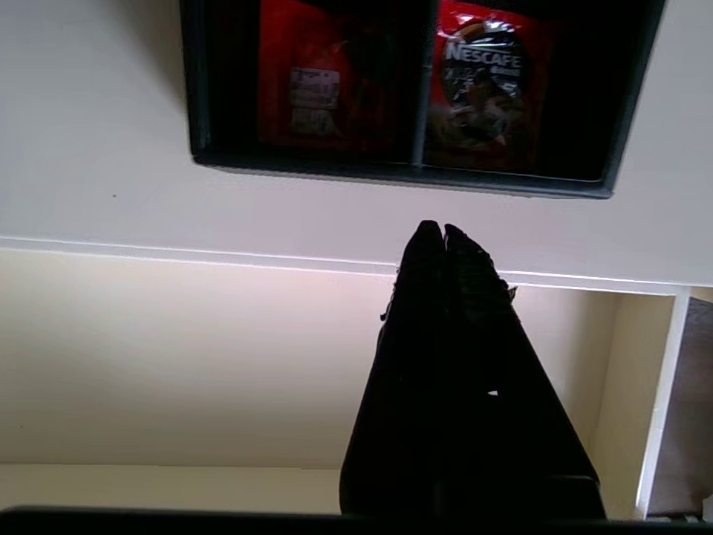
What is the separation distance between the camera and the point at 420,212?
0.743ft

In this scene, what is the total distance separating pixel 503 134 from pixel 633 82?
6.7 cm

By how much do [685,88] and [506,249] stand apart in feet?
0.393

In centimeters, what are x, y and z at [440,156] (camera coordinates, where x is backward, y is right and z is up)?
(-22.2, 4.0, 5.2)

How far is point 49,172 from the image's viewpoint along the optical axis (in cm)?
21.9

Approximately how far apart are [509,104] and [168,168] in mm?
157

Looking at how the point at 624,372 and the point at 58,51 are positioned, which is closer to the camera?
the point at 58,51

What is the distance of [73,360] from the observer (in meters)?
0.371

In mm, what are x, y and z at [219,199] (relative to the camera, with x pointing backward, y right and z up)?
(-223, -61, 31)

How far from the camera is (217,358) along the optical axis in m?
0.373

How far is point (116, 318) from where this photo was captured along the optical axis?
364 mm

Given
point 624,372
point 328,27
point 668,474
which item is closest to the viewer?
point 328,27

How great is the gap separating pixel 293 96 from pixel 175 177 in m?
0.064

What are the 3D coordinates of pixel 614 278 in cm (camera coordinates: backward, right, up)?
(-23.8, 13.4, -0.6)

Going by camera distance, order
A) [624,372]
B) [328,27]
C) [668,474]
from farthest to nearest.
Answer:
[668,474] → [624,372] → [328,27]

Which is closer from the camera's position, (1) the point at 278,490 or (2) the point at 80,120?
(2) the point at 80,120

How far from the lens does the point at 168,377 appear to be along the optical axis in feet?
1.232

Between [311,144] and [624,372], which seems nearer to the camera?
[311,144]

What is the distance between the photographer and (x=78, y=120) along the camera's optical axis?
216 mm

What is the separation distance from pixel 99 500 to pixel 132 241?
230 millimetres

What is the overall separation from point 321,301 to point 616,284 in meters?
0.204

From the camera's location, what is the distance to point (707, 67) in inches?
8.77

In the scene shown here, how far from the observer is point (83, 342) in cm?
36.8
